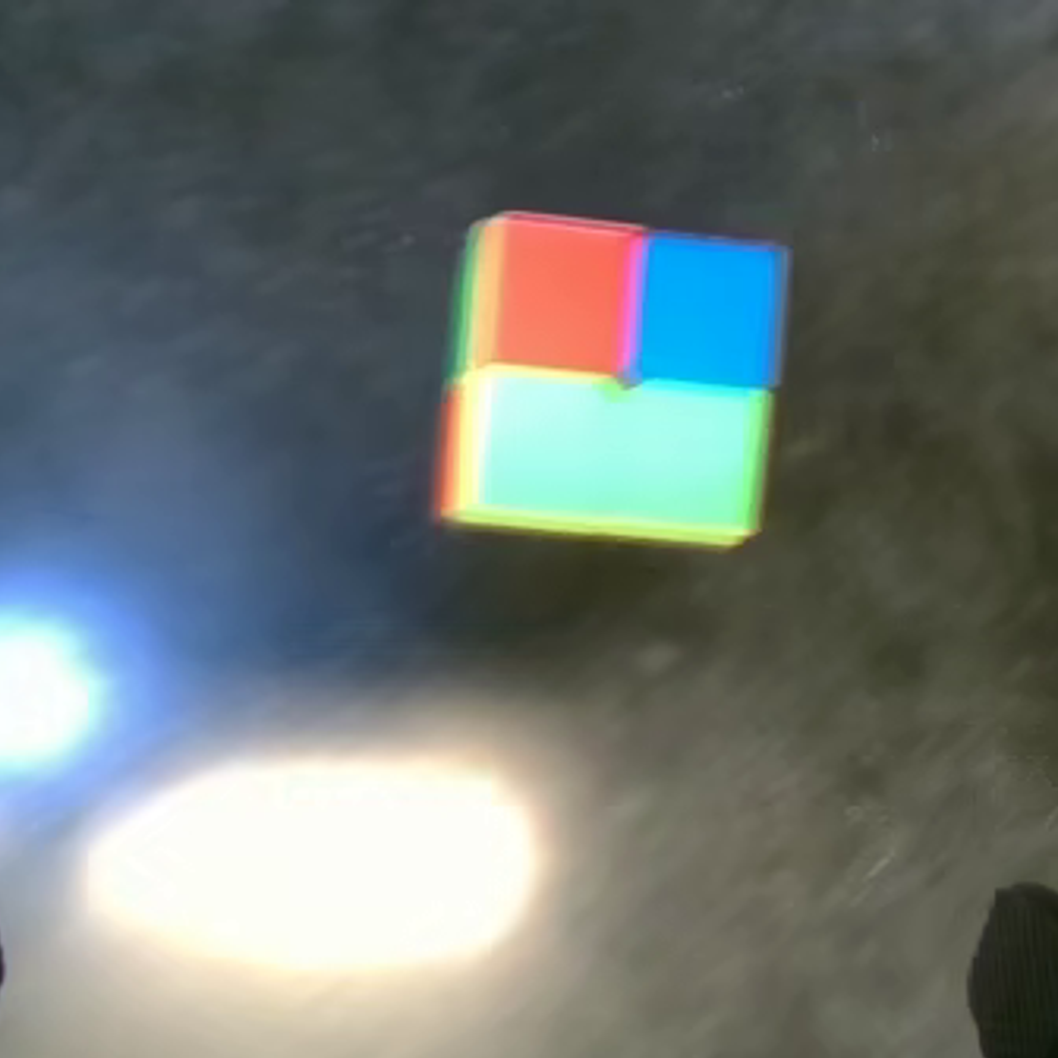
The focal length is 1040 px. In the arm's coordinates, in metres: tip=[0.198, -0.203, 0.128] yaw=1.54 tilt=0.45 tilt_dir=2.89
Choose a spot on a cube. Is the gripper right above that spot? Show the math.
Cube: at (618, 379)
Going straight down, the gripper lands at: (432, 687)
Offset right in the picture: about 0.027 m
Offset up in the picture: about 0.059 m
Picture right, in the arm's axes = (cos(yaw), sin(yaw)) = (cos(1.54), sin(1.54)) = (0.031, 1.000)
Picture up, in the arm's axes = (-sin(yaw), cos(yaw)) = (-1.000, 0.031)
Move = offset right * picture right + offset up * picture up = 0.027 * (0.031, 1.000) + 0.059 * (-1.000, 0.031) = (-0.058, 0.029) m
Goal = tip + move = (0.198, -0.203) + (-0.058, 0.029) = (0.140, -0.174) m
Length of the move = sqrt((-0.058)^2 + 0.029^2) = 0.065 m
Lined up (within 0.02 m)? 0.065 >= 0.02, so no
